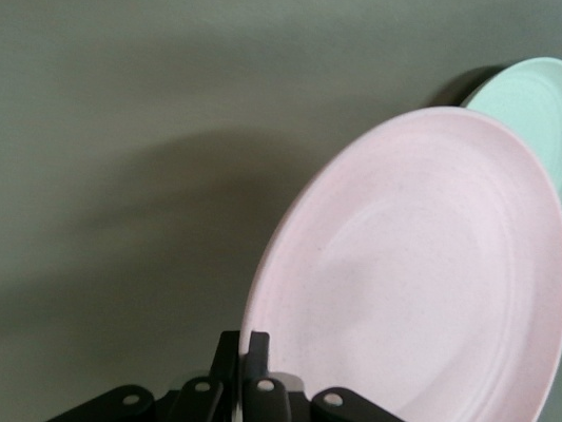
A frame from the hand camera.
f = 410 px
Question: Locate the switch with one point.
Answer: I'd need a view that shows the switch, and this one doesn't.

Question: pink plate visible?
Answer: yep

